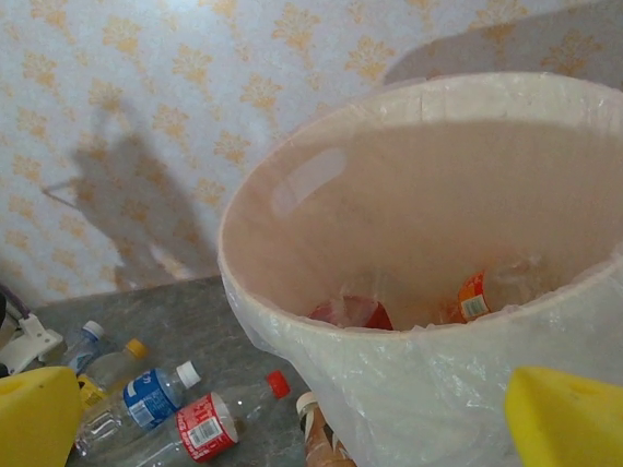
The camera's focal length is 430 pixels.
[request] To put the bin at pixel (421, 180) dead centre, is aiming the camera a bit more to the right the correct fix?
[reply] Yes.
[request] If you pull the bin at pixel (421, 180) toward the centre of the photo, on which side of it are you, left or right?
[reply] Left.
